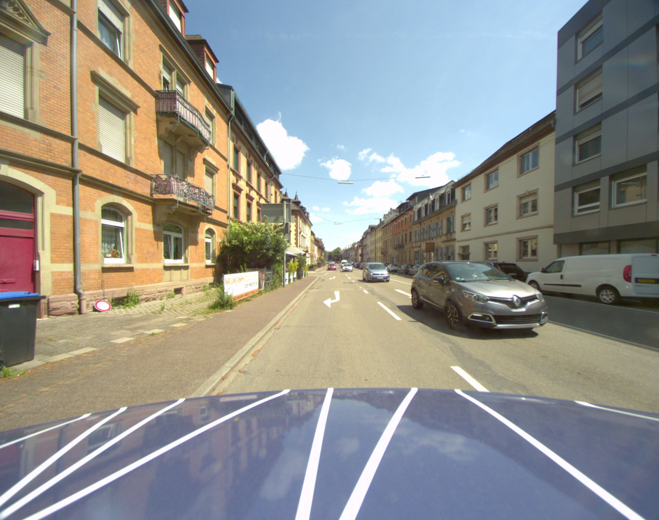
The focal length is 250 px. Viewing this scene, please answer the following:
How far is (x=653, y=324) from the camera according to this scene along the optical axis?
6343 mm

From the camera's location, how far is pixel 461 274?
7147 millimetres

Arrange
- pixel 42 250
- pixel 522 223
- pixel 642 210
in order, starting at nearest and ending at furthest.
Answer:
pixel 42 250 → pixel 642 210 → pixel 522 223

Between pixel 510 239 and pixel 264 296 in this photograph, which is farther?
pixel 510 239

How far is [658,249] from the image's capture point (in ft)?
33.3

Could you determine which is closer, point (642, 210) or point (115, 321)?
point (115, 321)

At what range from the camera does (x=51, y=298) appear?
20.7ft

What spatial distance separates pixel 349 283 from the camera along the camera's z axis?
66.4 feet

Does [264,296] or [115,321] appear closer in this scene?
[115,321]

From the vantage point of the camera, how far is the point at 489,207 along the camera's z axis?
2131 centimetres

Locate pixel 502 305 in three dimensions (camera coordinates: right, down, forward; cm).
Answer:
(339, 91, 481)

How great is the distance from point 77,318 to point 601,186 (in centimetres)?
2141

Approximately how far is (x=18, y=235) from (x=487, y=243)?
26.4m

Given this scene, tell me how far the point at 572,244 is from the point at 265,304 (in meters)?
16.5

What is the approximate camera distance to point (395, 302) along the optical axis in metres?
10.6

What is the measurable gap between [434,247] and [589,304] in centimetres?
2361

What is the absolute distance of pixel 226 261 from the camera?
1603cm

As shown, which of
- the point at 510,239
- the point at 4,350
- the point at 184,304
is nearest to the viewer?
the point at 4,350

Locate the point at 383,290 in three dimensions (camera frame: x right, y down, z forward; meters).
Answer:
(3.25, 1.84, 14.88)

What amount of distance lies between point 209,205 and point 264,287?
4.92 meters

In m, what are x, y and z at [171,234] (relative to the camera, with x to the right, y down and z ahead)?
(-7.38, -1.17, 11.69)

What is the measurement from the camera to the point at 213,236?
1465 cm

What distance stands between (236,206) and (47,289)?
42.2 feet
